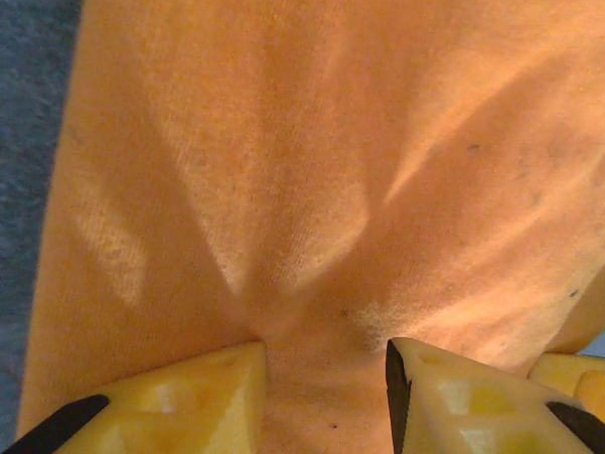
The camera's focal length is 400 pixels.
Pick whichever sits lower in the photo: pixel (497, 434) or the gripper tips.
Pixel (497, 434) is lower in the photo.
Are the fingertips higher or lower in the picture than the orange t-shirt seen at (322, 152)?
The fingertips are lower in the picture.
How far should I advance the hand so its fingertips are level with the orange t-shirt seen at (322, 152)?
0.5 cm in the pointing direction.
